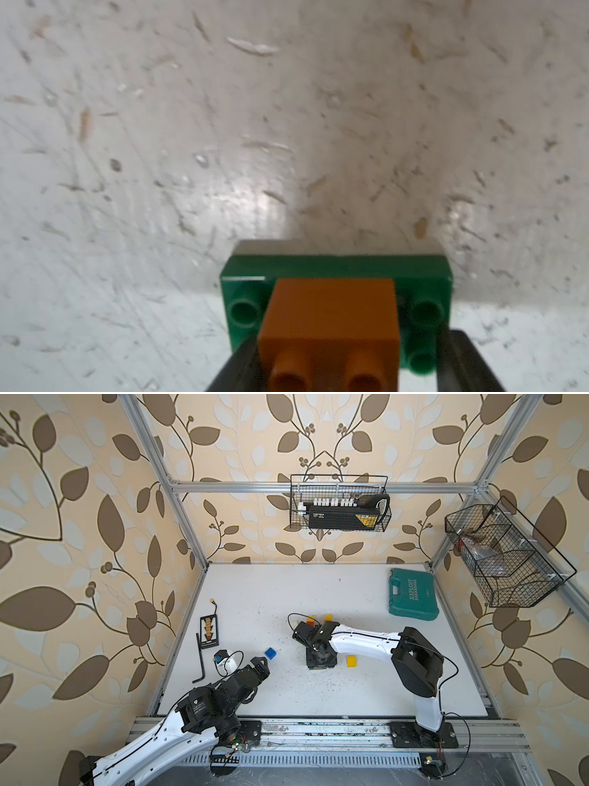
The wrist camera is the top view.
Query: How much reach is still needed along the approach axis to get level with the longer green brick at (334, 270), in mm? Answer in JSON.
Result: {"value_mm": 14}
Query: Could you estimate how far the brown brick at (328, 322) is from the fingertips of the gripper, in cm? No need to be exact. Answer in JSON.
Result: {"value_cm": 2}
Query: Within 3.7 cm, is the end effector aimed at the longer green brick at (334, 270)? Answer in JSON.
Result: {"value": true}
